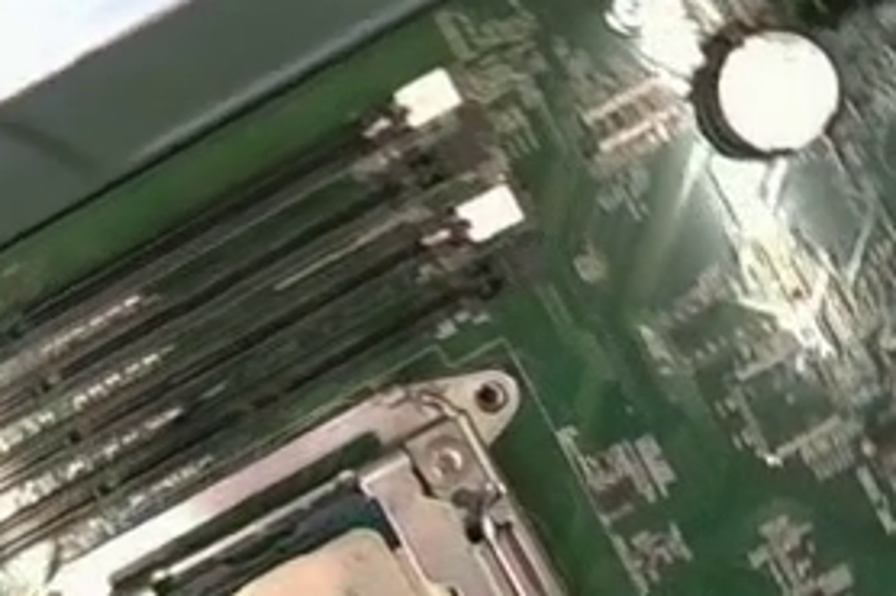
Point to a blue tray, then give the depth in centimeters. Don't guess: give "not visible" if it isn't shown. not visible
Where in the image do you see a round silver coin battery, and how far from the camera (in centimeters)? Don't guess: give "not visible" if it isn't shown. (x=765, y=88), 22 centimeters
